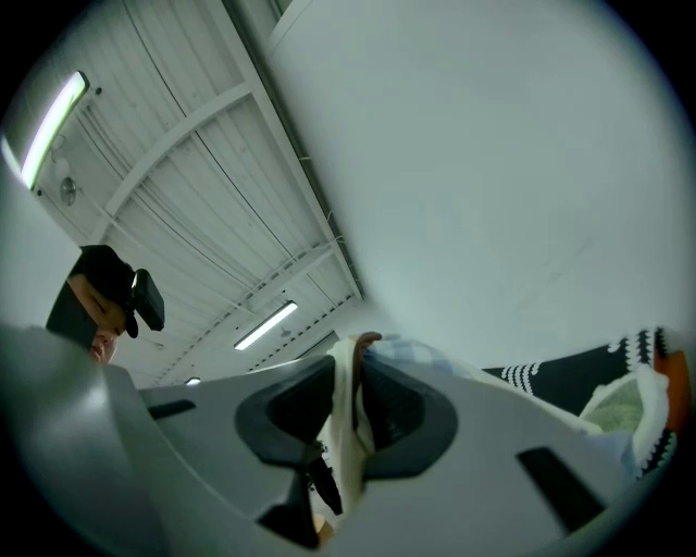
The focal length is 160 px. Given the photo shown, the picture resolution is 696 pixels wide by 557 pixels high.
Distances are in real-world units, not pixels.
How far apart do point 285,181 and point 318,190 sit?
0.329m

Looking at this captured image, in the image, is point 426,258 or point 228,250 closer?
point 426,258

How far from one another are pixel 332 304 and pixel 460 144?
2.978 metres

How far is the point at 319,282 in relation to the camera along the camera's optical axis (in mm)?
2459

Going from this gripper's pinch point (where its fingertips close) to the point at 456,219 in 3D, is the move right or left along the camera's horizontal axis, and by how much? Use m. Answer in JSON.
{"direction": "right", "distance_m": 0.385}

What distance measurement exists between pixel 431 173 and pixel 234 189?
4.662 ft

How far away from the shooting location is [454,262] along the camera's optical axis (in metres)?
0.633

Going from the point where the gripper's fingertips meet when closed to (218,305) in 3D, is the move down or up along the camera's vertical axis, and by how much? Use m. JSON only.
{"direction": "down", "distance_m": 0.305}

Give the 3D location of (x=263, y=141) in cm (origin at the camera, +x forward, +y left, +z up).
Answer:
(97.6, 67.0, 105.0)

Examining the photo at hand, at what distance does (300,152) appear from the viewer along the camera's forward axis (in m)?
1.150

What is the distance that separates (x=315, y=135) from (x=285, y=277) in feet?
4.862

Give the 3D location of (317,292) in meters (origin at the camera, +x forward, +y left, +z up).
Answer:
(2.578, 0.515, -0.272)

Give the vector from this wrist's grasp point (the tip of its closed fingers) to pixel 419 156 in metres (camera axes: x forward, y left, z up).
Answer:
(0.344, -0.244, 0.456)

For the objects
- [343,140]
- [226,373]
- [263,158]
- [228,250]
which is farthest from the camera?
[226,373]

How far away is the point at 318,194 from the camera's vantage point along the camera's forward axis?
4.970 ft

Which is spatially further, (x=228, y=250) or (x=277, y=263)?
(x=277, y=263)

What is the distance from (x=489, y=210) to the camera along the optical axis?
14.25 inches

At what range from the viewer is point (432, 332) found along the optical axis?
137.6 cm

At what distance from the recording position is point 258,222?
1387mm

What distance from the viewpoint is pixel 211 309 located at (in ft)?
5.221

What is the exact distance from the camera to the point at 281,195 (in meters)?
1.354

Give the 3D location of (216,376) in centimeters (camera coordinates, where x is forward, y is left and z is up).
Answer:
(236.9, 261.2, -201.6)

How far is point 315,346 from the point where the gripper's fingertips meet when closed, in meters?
3.426

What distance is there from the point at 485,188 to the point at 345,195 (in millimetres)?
958

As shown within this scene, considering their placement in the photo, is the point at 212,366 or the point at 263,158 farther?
the point at 212,366

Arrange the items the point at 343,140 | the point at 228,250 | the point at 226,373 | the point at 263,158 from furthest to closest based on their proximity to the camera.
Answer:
the point at 226,373 > the point at 228,250 > the point at 263,158 > the point at 343,140

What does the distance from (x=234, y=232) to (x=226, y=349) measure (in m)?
2.013
